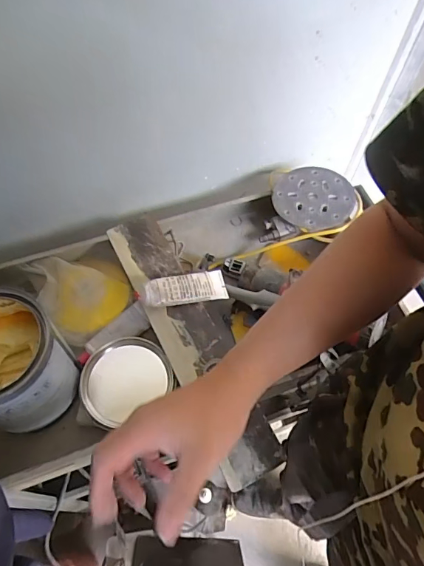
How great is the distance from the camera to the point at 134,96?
0.674m

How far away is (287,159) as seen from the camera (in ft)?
2.807

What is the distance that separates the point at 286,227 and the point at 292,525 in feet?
2.726

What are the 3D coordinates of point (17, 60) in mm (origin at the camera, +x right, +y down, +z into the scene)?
(-282, -323, 618)

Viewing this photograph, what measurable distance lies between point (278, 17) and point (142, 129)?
274 millimetres

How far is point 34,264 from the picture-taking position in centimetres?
72.6

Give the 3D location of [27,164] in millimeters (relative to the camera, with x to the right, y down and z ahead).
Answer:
(-337, -217, 781)

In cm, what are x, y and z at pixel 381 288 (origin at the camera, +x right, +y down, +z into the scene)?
(16.1, 0.5, 40.6)

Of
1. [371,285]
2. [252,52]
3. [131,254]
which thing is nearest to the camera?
[371,285]

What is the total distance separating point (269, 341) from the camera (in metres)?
0.357

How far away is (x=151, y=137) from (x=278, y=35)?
0.859 feet

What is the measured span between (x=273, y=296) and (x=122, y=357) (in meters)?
0.256

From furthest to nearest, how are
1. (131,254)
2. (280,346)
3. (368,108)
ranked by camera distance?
(368,108) → (131,254) → (280,346)

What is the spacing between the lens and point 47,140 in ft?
2.444

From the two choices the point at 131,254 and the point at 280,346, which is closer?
the point at 280,346

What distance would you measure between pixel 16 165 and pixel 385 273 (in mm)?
674

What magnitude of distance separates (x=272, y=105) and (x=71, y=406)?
60.2cm

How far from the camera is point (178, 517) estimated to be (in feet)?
1.021

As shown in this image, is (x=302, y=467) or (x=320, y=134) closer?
(x=302, y=467)

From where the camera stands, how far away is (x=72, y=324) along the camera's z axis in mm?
733

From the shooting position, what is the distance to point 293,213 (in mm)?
752

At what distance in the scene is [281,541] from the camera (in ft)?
3.739

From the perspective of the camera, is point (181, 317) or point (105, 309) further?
point (105, 309)
